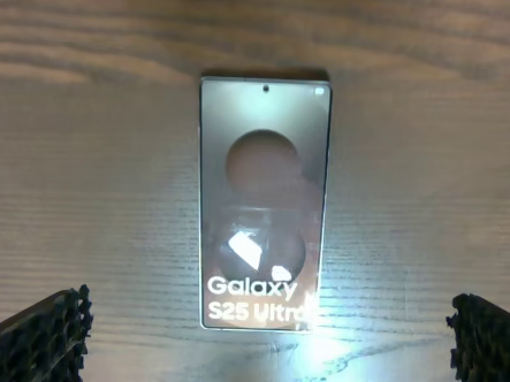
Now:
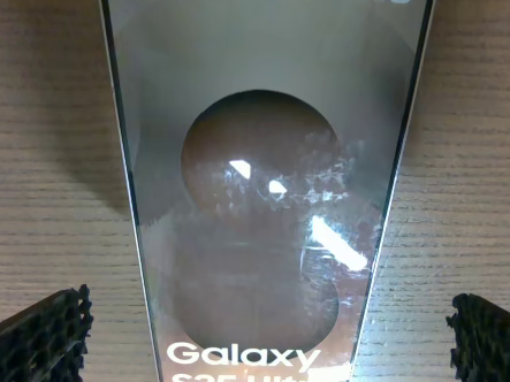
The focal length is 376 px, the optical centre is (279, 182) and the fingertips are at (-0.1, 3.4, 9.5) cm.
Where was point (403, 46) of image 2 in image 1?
[323, 111]
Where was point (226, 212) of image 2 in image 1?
[246, 192]
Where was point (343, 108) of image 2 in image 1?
[299, 138]
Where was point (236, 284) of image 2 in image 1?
[250, 236]
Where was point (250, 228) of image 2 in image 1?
[258, 201]
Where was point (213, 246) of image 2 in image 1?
[239, 212]
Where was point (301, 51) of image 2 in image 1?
[278, 114]
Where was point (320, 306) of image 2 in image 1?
[295, 249]
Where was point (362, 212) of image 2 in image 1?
[312, 190]
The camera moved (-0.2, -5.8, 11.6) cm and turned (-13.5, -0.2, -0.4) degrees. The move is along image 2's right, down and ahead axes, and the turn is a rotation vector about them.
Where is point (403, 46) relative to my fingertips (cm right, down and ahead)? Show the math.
In image 1: (323, 111)
Lens distortion: small
With the camera's turn undone = (323, 111) rotated by (13.5, 0.2, 0.4) degrees = (329, 13)
Parallax in x = 329 − 403 = -74 px
Pixels from centre = 329 − 279 = 50 px
Depth = (focal length × move right − pixels from centre × move ahead) / parallax = (376 × (-0.2) − 50 × 11.6) / (-74) = (-75.2 − 580) / (-74) = -655.2 / (-74) = 8.9 cm
Right of the camera = (x − centre x) × depth / focal length = (403 − 279) × 8.9 / 376 = 2.9 cm
Down from the camera = (y − centre y) × depth / focal length = (46 − 182) × 8.9 / 376 = -3.2 cm
Offset = (right, down, depth) − fingertips = (2.9, -3.2, 8.9) − (-0.1, 3.4, 9.5) = (3.0, -6.6, -0.6) cm
Would closing now pinch that exact spot? no
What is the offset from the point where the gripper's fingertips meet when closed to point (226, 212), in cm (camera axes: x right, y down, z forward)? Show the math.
In image 1: (246, 192)
Lens distortion: small
With the camera's turn undone = (246, 192) rotated by (13.5, 0.2, 0.4) degrees = (247, 102)
Parallax in y = 102 − 212 = -110 px
Pixels from centre = 102 − 182 = -80 px
Depth = (focal length × move down − pixels from centre × move ahead) / parallax = (376 × (-5.8) − (-80) × 11.6) / (-110) = (-2180.8 − (-928)) / (-110) = -1252.8 / (-110) = 11.4 cm
Right of the camera = (x − centre x) × depth / focal length = (226 − 279) × 11.4 / 376 = -1.6 cm
Down from the camera = (y − centre y) × depth / focal length = (212 − 182) × 11.4 / 376 = 0.9 cm
Offset = (right, down, depth) − fingertips = (-1.6, 0.9, 11.4) − (-0.1, 3.4, 9.5) = (-1.5, -2.5, 1.9) cm
Would closing now pinch that exact spot? no
